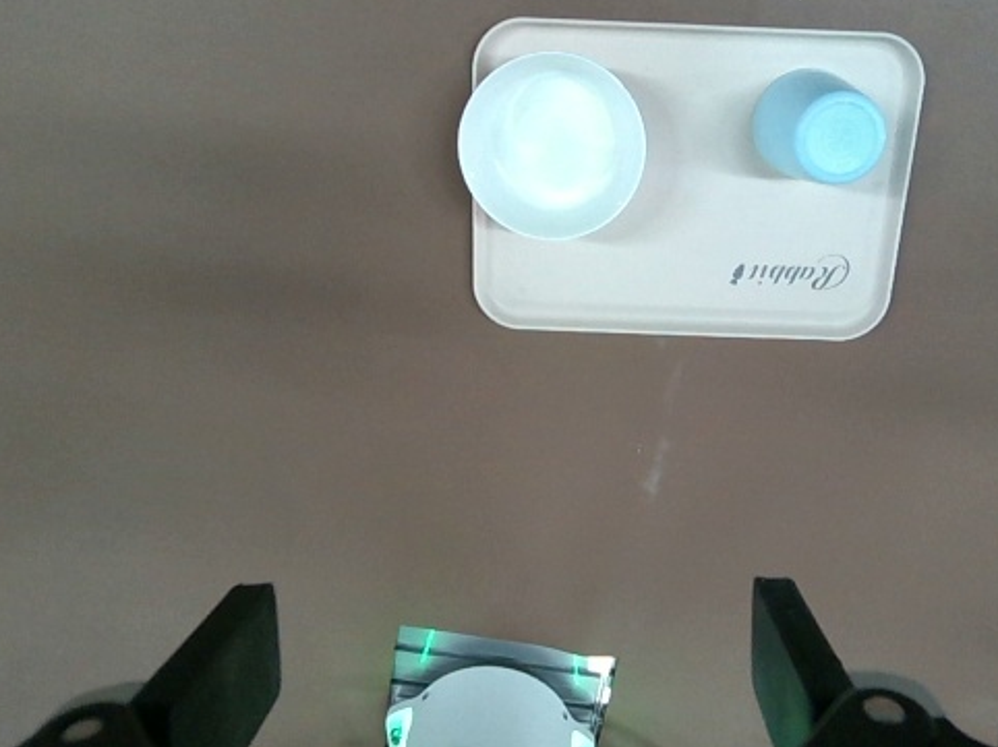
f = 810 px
For the light blue cup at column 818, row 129 versus the tray at column 725, row 247 in the camera frame, the vertical direction is up.
For the light blue cup to be centred across the width of the image, it must move to the left.
To be in the horizontal centre of the wrist-camera image, the tray at column 725, row 247 would need to be nudged to the left.
